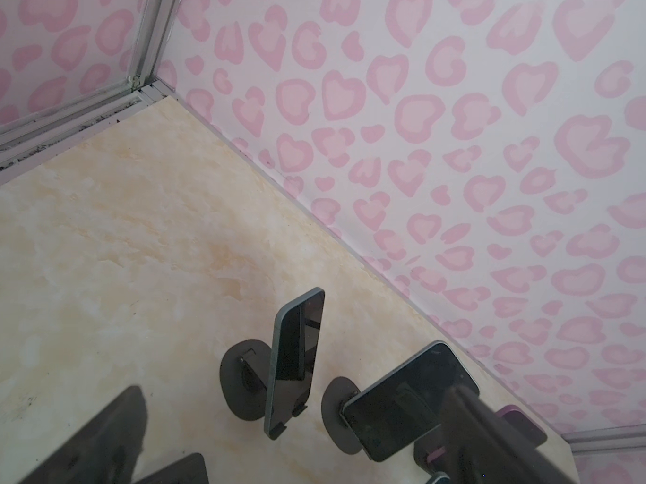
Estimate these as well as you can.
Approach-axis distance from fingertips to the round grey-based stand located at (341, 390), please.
23.8 centimetres
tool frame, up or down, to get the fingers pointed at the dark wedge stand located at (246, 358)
Down
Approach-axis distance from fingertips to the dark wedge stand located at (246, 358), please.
20.9 centimetres
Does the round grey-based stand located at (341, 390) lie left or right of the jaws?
Right
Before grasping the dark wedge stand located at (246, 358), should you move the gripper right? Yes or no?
No
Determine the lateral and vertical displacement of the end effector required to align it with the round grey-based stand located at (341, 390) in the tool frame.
Right: 7.2 centimetres and down: 30.9 centimetres
